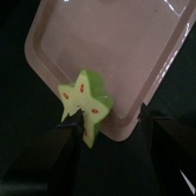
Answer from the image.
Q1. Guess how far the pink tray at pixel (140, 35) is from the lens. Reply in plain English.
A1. Estimated at 0.200 meters.

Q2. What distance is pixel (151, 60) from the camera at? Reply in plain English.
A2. 0.202 meters or so.

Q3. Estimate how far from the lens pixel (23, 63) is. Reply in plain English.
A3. That's 0.224 meters.

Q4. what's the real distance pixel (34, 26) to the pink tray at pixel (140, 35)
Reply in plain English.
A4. Straight line: 0.120 meters.

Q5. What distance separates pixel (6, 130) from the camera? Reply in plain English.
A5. About 0.239 meters.

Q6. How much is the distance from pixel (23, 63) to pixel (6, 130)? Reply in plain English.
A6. Roughly 0.071 meters.

